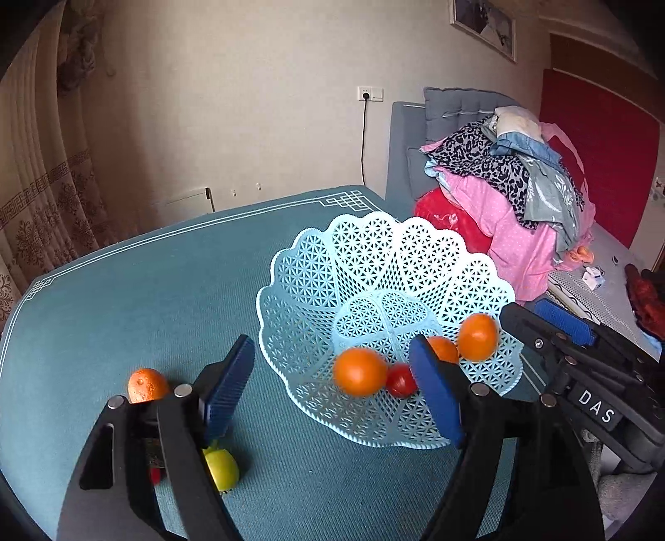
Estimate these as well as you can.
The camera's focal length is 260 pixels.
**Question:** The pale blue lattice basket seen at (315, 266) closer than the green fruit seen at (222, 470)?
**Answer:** no

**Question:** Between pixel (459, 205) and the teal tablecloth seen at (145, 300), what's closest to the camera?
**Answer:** teal tablecloth seen at (145, 300)

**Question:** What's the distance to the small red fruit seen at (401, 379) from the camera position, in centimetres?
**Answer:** 17

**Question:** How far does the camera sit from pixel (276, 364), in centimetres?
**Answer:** 15

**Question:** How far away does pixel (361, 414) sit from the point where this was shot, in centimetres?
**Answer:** 14

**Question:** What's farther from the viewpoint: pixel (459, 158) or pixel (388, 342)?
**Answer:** pixel (459, 158)

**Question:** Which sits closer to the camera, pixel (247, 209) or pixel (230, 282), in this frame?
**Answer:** pixel (230, 282)

